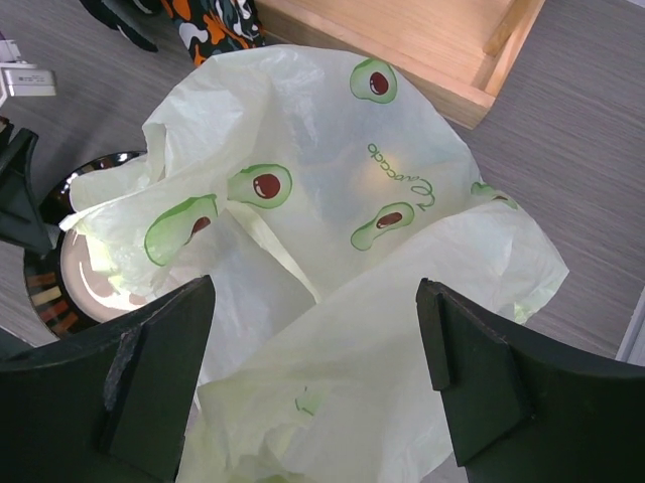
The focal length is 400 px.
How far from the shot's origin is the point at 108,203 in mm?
183

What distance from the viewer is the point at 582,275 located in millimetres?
440

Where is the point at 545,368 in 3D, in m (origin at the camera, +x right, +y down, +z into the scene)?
(0.039, 0.022, 0.069)

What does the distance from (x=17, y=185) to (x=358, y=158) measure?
314 millimetres

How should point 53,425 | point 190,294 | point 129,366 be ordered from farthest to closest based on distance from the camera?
point 190,294 → point 129,366 → point 53,425

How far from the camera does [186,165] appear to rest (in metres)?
0.214

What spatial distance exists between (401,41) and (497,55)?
113 millimetres

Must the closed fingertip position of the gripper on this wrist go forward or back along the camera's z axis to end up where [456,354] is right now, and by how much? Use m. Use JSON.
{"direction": "back", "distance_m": 0.035}

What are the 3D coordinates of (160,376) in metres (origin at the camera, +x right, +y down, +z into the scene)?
(-0.043, 0.036, 0.102)

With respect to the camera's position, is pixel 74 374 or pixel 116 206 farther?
pixel 116 206

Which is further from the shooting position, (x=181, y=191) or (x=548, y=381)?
(x=181, y=191)

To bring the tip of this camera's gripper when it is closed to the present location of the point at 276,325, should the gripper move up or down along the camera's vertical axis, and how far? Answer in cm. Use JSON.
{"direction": "down", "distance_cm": 3.8}

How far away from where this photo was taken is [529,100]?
1.554ft

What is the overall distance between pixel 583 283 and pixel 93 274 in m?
0.542

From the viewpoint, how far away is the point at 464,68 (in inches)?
18.61

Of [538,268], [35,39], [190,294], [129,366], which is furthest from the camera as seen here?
[35,39]

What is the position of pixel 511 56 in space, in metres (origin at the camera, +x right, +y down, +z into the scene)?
(0.202, -0.199, 0.422)

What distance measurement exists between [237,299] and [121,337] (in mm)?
182

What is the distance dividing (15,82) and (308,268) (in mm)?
319

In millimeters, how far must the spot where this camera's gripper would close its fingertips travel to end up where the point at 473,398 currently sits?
67

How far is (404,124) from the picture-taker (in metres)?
0.393

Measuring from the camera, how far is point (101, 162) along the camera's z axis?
1.412 feet

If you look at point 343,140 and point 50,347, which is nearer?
point 50,347

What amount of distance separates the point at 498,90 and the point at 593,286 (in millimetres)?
243

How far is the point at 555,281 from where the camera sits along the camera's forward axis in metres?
0.335

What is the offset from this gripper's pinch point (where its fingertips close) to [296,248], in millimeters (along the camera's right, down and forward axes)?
(-18, -13, 151)

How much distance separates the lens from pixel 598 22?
1.615ft
